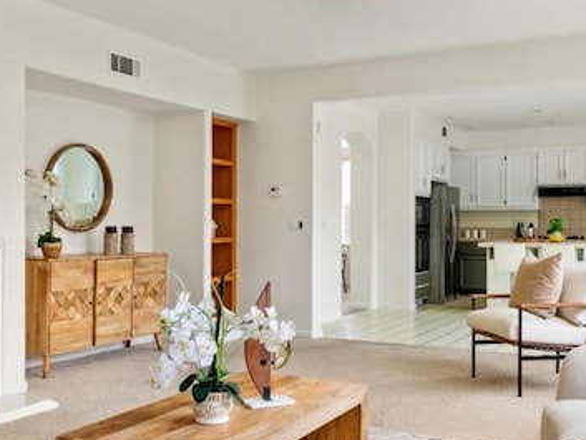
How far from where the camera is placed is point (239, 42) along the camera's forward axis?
594 cm

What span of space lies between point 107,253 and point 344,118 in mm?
3382

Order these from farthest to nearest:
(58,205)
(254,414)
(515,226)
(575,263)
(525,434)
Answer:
1. (515,226)
2. (575,263)
3. (58,205)
4. (525,434)
5. (254,414)

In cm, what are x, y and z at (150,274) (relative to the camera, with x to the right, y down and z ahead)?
(-118, 45, 604)

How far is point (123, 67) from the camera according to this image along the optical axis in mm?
5598

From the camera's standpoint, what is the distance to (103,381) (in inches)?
198

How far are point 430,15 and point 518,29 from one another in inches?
31.6

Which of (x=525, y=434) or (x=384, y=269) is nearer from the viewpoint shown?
(x=525, y=434)

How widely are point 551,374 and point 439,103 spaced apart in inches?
167

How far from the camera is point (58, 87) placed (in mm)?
5409

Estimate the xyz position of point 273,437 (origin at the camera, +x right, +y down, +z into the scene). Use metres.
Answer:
(-0.06, 0.69, 2.30)

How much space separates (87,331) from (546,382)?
10.9 feet

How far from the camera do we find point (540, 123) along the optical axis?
1048 centimetres

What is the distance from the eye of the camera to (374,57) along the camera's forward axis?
646 cm

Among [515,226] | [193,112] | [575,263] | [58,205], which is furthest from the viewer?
[515,226]

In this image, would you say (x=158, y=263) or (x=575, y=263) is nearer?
(x=158, y=263)

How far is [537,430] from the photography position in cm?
386

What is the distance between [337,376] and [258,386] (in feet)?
8.77

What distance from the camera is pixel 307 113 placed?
6.97 metres

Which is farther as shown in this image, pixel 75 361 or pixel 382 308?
pixel 382 308

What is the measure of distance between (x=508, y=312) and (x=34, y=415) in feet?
10.2

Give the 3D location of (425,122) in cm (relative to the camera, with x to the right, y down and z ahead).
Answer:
(174, -129, 967)

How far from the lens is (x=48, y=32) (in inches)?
195
